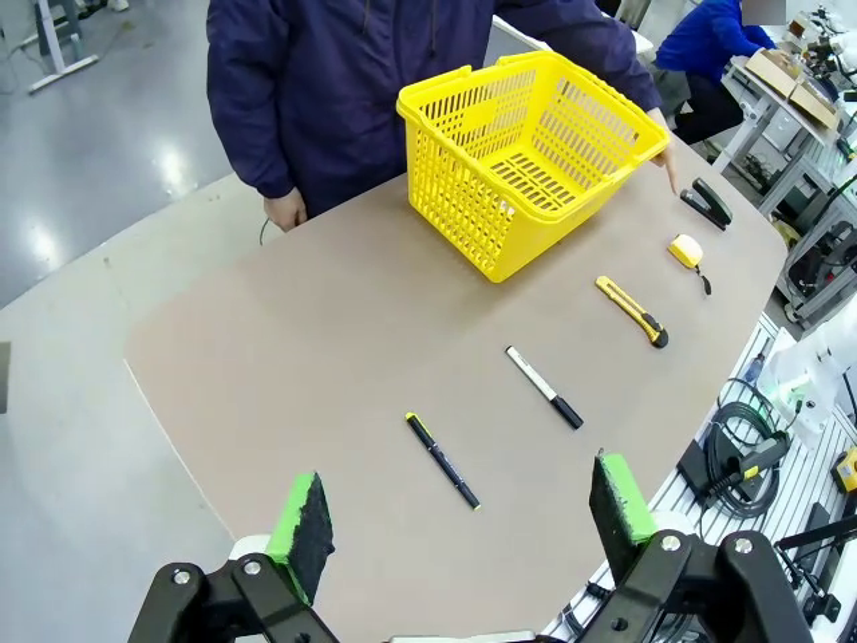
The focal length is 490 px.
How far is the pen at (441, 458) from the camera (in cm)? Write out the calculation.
True size ~ 13.4 cm
Edges: (407, 413), (478, 507)
Size in the image = sqrt((478 - 407)**2 + (507 - 413)**2) = 118 px
Depth = focal length * true size / size in the image = 490 * 13.4 / 118 = 55.6 cm
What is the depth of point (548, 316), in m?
0.66
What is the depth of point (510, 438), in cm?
56.1
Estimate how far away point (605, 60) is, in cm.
70.0
